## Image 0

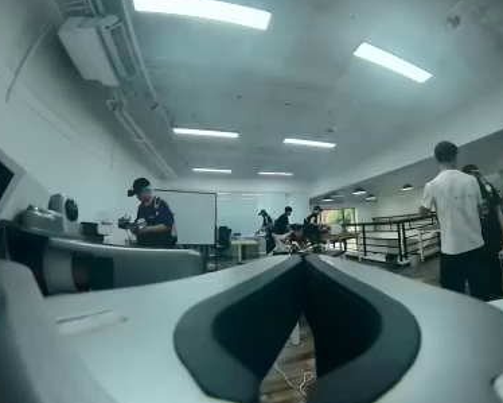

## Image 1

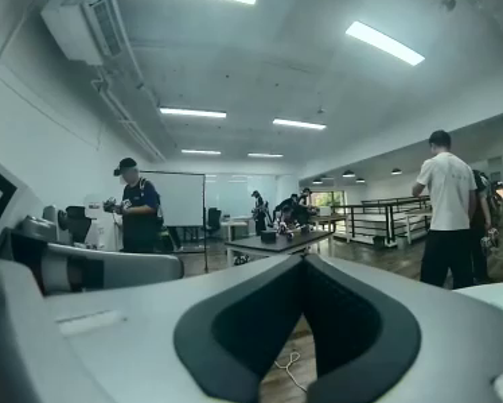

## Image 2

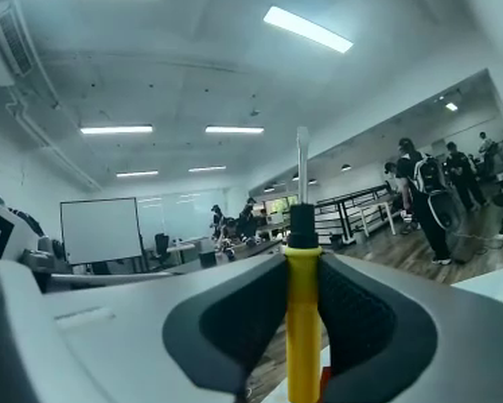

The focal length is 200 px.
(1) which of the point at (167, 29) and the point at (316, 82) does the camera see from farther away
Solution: point at (316, 82)
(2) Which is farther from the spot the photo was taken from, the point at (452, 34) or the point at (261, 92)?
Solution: point at (261, 92)
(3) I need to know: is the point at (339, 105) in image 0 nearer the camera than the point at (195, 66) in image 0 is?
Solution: no
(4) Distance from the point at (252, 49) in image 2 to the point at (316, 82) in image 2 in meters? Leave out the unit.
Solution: 1.57
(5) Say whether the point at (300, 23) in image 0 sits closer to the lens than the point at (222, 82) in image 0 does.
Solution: yes
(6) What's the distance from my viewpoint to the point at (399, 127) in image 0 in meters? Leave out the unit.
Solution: 3.36
